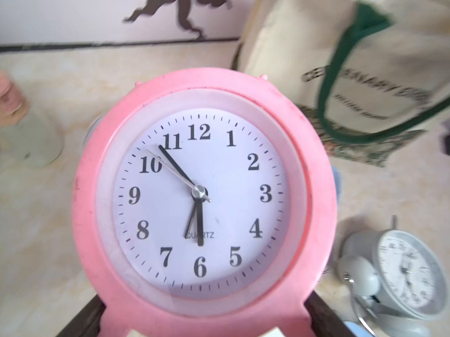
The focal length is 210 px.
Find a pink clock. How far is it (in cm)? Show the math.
Pixel: (203, 201)
Opposite edges: (72, 211), (336, 209)
Size in pixels = √((336 - 72)² + (211 - 209)²) = 264 px
True size ≈ 10.4 cm
Depth = focal length · true size / size in pixels = 210 · 10.4 / 264 = 8.3 cm
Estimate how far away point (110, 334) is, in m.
0.07
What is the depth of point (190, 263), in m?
0.08
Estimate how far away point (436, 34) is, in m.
0.18
